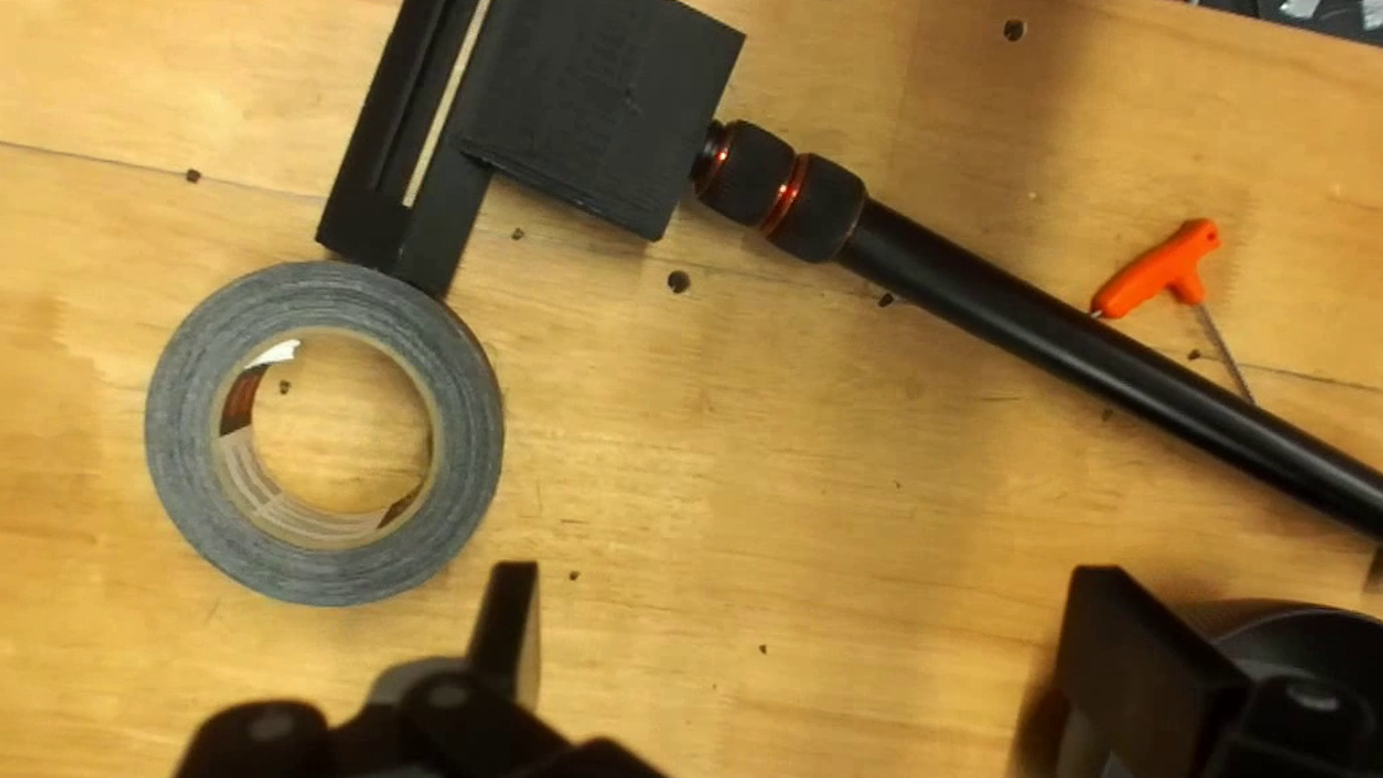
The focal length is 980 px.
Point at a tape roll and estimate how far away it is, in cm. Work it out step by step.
Location: (322, 558)
Edge pixels: (162, 353), (483, 513)
Size in the image = sqrt((483 - 162)^2 + (513 - 353)^2) = 359 px
Physical size: about 12.6 cm
Distance = focal length * physical size / size in the image = 980 * 12.6 / 359 = 34.4 cm
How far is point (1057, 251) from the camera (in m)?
0.425
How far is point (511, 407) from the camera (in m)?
0.412
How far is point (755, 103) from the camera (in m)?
0.402
